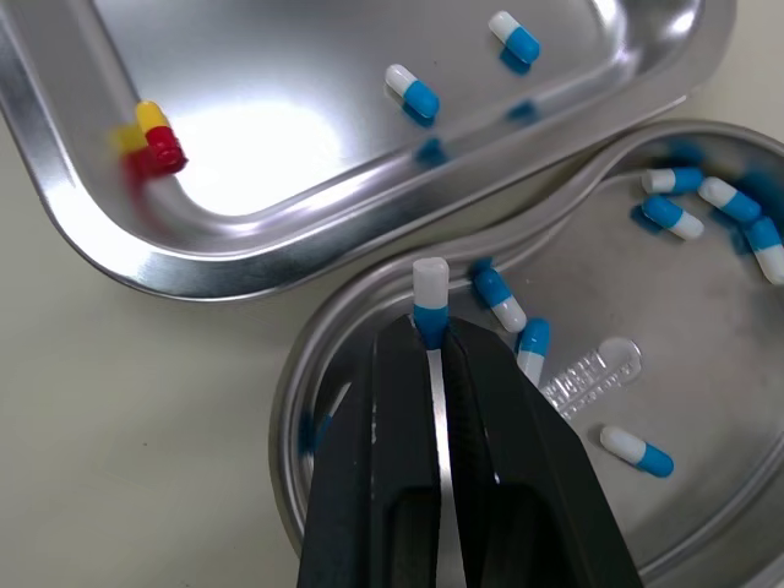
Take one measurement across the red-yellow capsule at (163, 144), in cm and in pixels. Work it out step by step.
Actual size ~ 2.2 cm
Endpoints: (142, 101), (177, 172)
Size in the image = sqrt((177 - 142)**2 + (172 - 101)**2) = 79 px
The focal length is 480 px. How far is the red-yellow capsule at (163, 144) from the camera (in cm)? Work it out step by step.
Distance = focal length * actual size / size in the image = 480 * 2.2 / 79 = 13.4 cm
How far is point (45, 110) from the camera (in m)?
0.121
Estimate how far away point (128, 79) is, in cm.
14.4
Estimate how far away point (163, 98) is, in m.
0.146
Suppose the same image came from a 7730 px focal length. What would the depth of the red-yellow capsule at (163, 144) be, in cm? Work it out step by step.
Distance = focal length * actual size / size in the image = 7730 * 2.2 / 79 = 215.3 cm
